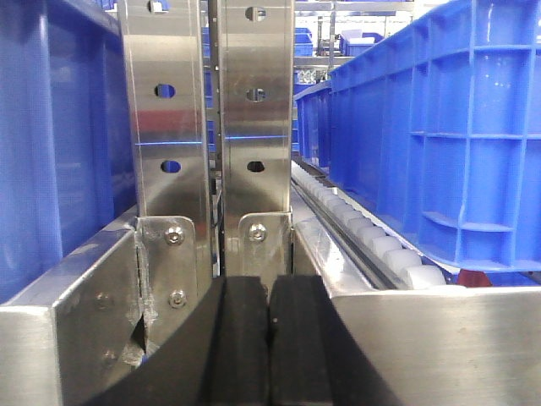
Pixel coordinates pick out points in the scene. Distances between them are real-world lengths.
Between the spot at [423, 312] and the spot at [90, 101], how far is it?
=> 25.6 cm
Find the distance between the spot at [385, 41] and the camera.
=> 37.0 cm
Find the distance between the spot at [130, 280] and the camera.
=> 27.6 cm
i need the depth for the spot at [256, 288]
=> 10.3 cm
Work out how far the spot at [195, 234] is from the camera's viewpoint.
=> 28.5 cm
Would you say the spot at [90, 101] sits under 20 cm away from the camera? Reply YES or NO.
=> NO
